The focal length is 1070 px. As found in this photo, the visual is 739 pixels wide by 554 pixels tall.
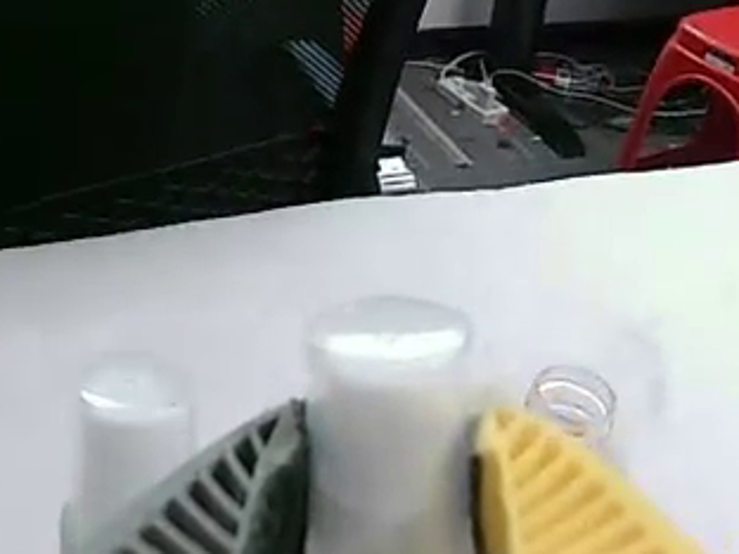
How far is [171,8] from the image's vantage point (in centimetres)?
64.5

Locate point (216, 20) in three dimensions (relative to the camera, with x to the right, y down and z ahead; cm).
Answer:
(-9.4, -15.9, 65.8)

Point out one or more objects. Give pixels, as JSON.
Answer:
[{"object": "cap", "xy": [133, 429]}]

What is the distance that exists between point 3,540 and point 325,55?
407 millimetres

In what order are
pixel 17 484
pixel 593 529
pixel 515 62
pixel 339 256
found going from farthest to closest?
pixel 515 62 > pixel 339 256 > pixel 17 484 > pixel 593 529

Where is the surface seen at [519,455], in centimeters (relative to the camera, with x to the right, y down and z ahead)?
(1.7, 2.0, 12.2)

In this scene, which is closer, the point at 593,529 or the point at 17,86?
the point at 593,529

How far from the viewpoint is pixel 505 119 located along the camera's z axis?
217.7cm

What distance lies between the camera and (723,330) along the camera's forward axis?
557 millimetres

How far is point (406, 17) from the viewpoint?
715mm

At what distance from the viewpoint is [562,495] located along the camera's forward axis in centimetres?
11.3

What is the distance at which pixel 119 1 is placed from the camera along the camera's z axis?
0.63 meters

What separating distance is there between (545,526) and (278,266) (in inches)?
17.94

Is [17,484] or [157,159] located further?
[157,159]

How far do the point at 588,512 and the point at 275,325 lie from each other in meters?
0.41

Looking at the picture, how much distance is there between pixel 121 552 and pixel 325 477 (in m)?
0.03

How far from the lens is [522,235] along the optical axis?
0.61 m

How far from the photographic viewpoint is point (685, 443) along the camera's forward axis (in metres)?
0.49
